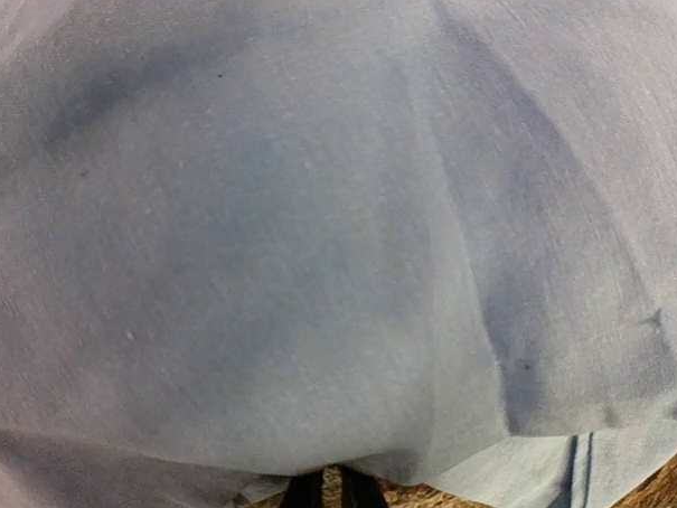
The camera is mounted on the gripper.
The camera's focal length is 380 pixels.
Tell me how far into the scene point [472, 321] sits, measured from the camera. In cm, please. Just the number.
8.1
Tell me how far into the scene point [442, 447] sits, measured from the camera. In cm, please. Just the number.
8.9
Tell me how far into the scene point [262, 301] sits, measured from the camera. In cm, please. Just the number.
7.6
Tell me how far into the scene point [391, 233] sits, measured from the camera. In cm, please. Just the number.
7.5
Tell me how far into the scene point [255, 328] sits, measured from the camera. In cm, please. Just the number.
7.7
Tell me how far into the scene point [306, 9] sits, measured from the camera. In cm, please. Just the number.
7.0
